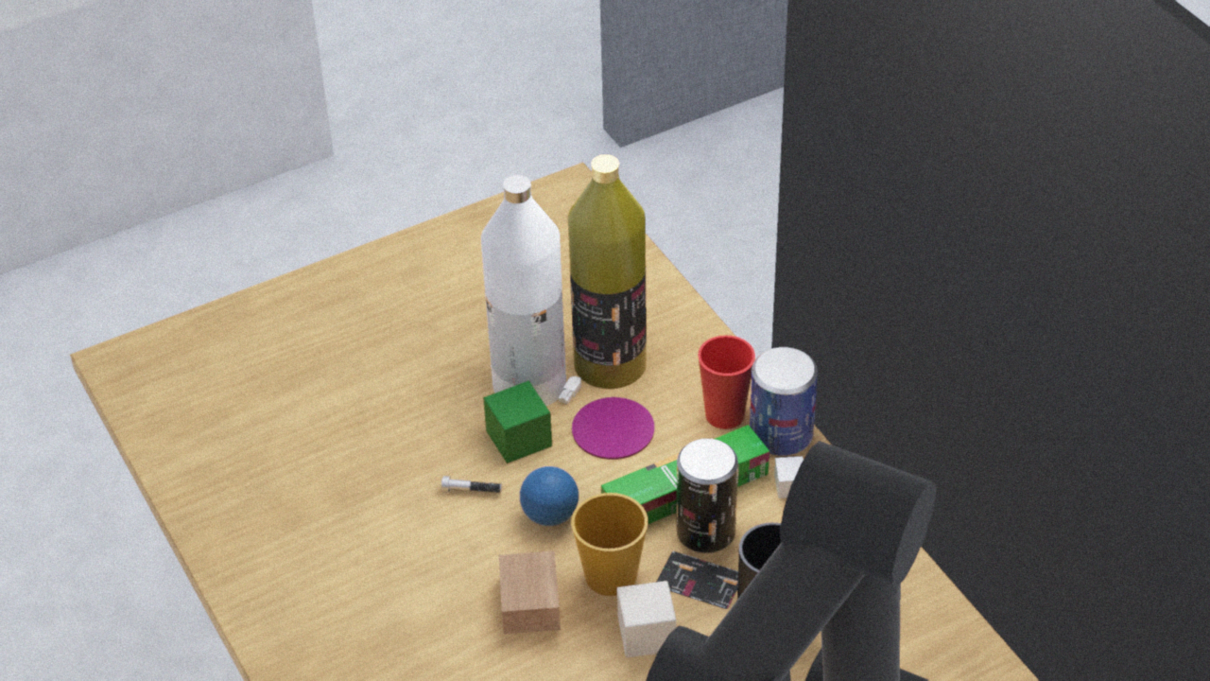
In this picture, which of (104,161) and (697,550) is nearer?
(697,550)

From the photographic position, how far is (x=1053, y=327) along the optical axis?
258.3 centimetres

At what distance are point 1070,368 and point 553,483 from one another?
667 millimetres

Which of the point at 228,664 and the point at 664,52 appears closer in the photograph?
the point at 228,664

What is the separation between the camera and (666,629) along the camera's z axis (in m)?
2.245

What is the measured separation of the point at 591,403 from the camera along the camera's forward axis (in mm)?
2532

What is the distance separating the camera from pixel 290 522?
241.4 centimetres

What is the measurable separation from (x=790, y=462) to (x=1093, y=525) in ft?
1.559

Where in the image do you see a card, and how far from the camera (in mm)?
(700, 580), 2342 mm

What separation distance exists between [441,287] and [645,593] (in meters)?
0.594

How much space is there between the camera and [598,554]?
7.436 ft

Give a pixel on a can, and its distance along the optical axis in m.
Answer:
(706, 496), 2.298 m

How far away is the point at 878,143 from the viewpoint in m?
2.800

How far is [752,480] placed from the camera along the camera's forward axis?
2.443 m

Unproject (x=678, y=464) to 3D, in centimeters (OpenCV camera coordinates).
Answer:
(7.9, 13.3, 230.4)

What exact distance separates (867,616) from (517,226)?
2.299 ft

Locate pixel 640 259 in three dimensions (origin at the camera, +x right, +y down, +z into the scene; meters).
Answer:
(0.040, -0.092, 2.437)

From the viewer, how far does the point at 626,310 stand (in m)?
2.470

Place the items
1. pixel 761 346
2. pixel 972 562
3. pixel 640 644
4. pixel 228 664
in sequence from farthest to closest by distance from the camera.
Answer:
pixel 761 346, pixel 228 664, pixel 972 562, pixel 640 644
